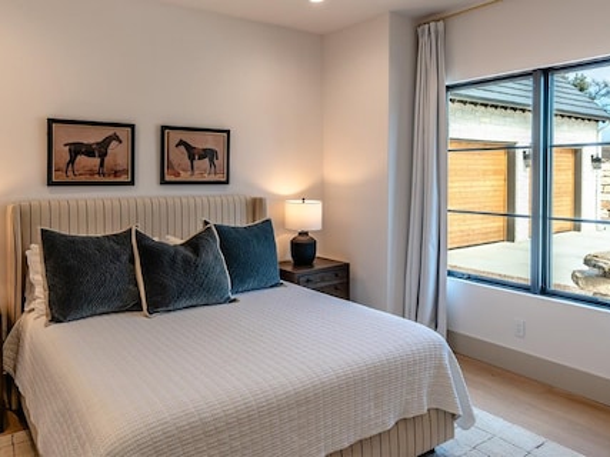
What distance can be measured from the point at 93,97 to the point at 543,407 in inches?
137

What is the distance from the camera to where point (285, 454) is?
1867 mm

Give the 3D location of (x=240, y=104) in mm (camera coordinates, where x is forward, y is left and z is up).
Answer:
(4065, 525, 999)

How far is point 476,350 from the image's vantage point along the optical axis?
4.07 metres

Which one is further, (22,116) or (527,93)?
(527,93)

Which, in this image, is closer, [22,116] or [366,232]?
[22,116]

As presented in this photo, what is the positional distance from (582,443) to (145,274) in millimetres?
2520

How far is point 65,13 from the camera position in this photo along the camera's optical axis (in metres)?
3.15

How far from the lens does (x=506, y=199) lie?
3974 mm

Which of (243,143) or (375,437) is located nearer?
(375,437)

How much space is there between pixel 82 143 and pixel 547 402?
3.42m

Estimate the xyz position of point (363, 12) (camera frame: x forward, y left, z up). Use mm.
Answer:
(3976, -441, 1668)

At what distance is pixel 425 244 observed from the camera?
4152 millimetres

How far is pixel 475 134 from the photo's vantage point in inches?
163

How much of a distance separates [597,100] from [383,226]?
5.35 ft

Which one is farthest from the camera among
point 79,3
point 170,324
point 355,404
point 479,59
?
point 479,59

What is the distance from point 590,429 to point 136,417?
2.60 m

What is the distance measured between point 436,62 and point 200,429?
11.1ft

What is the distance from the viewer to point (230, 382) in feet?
6.23

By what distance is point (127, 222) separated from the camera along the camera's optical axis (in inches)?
134

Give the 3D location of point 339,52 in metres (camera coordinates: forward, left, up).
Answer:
(4.45, -0.29, 1.53)

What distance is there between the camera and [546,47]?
3527mm

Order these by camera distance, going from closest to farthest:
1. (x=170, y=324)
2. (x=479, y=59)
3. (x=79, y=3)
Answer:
(x=170, y=324) < (x=79, y=3) < (x=479, y=59)
